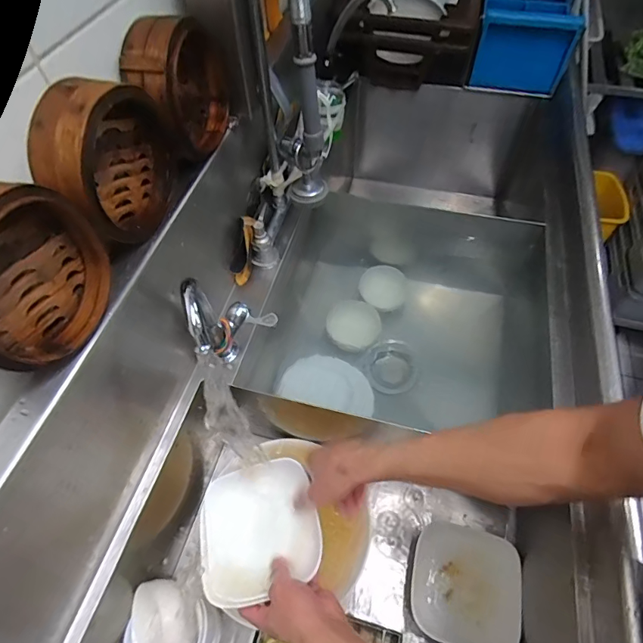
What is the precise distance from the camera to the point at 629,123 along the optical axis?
4.638 ft

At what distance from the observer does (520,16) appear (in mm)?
874

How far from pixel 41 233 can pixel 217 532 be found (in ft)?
1.354

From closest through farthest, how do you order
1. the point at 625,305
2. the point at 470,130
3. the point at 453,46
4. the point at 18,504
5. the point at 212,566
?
1. the point at 212,566
2. the point at 18,504
3. the point at 453,46
4. the point at 470,130
5. the point at 625,305

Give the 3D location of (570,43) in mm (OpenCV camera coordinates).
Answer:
(517, -579, 884)

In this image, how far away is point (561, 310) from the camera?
25.89 inches

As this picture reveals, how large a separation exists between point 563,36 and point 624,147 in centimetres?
80.7

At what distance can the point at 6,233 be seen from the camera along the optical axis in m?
0.336

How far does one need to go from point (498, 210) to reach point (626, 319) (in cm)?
62.5

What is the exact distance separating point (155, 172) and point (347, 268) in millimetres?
571

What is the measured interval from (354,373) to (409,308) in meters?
0.227

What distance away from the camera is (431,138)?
3.876 ft

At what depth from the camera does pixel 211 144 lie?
557mm

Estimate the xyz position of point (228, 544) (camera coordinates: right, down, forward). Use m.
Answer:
(-0.120, 0.286, 0.546)

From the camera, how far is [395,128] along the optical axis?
3.810 feet

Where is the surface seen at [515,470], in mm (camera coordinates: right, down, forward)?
(175, 135, 383)

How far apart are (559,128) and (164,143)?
1035 millimetres

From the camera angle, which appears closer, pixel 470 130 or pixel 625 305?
pixel 470 130

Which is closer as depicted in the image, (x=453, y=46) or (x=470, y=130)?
(x=453, y=46)

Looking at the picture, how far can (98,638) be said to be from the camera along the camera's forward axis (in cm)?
59.0

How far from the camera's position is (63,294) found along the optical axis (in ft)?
1.273

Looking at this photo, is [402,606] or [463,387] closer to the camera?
[402,606]

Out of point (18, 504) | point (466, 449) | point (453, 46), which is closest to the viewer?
point (466, 449)
